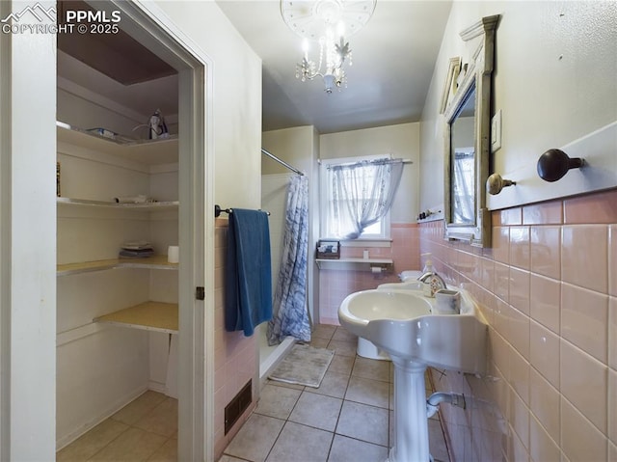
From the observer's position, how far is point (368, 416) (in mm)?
1576

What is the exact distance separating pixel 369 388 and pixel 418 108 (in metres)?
2.57

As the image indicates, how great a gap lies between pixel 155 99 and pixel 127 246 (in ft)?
3.59

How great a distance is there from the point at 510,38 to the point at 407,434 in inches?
59.9

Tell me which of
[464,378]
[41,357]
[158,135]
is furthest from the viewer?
[158,135]

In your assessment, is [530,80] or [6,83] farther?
[530,80]

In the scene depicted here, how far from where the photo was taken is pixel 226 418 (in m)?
1.35

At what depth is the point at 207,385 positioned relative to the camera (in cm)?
121

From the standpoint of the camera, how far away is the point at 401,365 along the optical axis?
42.9 inches

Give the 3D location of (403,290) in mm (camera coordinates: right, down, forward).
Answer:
(564, 355, 1451)

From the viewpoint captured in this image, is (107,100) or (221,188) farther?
(107,100)

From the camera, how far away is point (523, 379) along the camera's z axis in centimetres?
60

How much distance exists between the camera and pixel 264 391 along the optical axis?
1.82 metres

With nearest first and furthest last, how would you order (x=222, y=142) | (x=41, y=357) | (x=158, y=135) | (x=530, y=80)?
(x=41, y=357), (x=530, y=80), (x=222, y=142), (x=158, y=135)

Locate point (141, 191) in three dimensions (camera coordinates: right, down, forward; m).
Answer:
(-1.31, -0.31, 1.91)

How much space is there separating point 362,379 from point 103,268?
1.96m

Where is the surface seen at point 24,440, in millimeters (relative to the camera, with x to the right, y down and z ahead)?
(-539, 397, 463)

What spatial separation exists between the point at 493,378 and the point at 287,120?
8.66 ft

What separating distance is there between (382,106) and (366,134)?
22.5 inches

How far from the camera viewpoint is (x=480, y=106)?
837mm

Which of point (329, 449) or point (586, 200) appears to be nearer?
point (586, 200)

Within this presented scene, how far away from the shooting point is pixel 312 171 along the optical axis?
2850 millimetres

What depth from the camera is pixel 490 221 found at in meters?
0.81
